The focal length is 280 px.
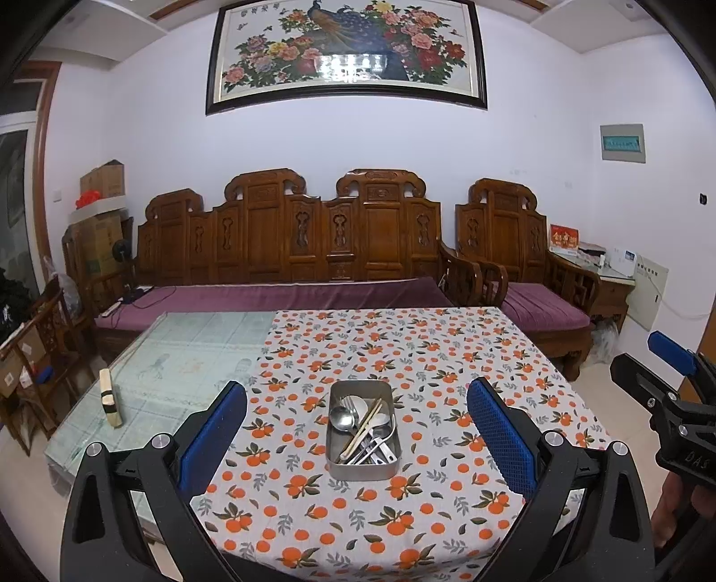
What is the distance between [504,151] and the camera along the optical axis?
1404 mm

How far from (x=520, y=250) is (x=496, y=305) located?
0.747m

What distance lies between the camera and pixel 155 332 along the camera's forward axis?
31.91 inches

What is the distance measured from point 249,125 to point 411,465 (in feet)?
6.078

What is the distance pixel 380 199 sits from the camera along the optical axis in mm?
1524

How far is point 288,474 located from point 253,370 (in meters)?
0.335

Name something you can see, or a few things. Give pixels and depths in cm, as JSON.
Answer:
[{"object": "spoon", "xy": [343, 420], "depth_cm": 47.7}, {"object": "orange-print tablecloth", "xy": [403, 349], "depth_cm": 75.4}, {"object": "shallow metal tin", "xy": [363, 470], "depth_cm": 37.6}]

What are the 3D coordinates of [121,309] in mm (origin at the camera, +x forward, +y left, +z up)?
(1203, 1427, -29)

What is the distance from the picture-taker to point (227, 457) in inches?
16.31

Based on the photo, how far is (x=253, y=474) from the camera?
39.0 centimetres

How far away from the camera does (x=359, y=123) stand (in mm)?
1375

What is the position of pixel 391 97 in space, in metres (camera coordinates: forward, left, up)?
(1.306, -0.205, 1.244)

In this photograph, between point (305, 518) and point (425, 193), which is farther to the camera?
point (425, 193)

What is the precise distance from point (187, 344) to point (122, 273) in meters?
1.293

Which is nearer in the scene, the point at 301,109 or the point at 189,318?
the point at 189,318

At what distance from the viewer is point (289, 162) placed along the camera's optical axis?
1466 millimetres

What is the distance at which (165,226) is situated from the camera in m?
1.517

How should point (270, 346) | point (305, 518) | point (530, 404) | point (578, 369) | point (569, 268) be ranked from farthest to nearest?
point (569, 268) → point (578, 369) → point (270, 346) → point (530, 404) → point (305, 518)
